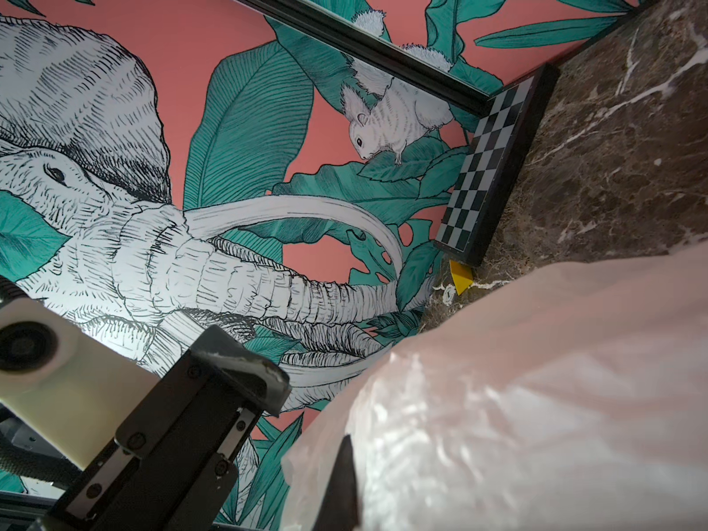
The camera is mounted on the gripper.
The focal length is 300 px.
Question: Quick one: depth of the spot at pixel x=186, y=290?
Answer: 59.2 centimeters

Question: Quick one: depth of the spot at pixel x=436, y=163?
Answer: 64.5 centimeters

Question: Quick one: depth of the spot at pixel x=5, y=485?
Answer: 58.9 centimeters

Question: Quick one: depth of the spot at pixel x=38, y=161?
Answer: 53.2 centimeters

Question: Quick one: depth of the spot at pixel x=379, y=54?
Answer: 59.3 centimeters

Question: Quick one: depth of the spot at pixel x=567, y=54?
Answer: 42.7 centimeters

